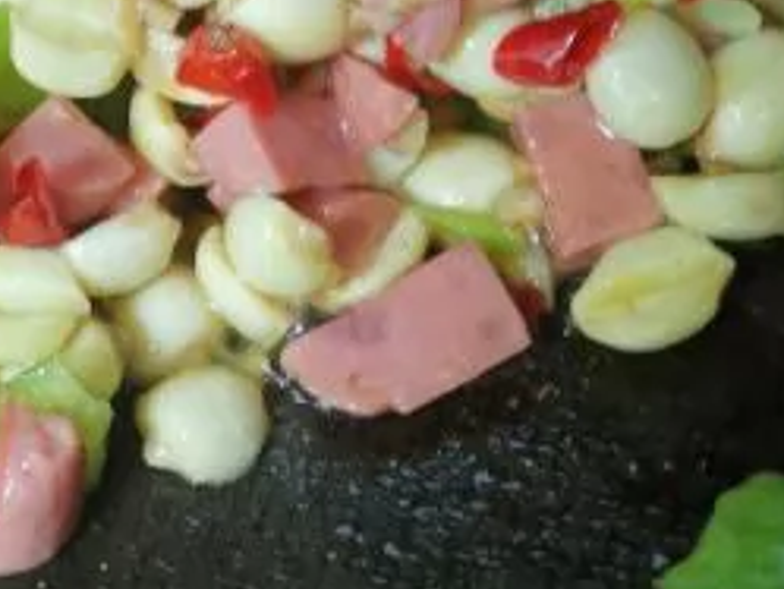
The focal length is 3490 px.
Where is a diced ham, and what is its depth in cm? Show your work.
Location: (414, 338)
Edge pixels: (300, 385), (511, 300)
Size in pixels = √((511 - 300)² + (385 - 300)²) = 227 px
Real size ≈ 2.4 cm
Distance = focal length · real size / size in pixels = 3490 · 2.4 / 227 = 36.9 cm
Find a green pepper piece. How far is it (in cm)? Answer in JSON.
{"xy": [772, 549], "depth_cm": 34.9}
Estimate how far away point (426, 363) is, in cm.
36.9
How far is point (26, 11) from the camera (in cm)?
38.4
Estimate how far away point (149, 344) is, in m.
0.379
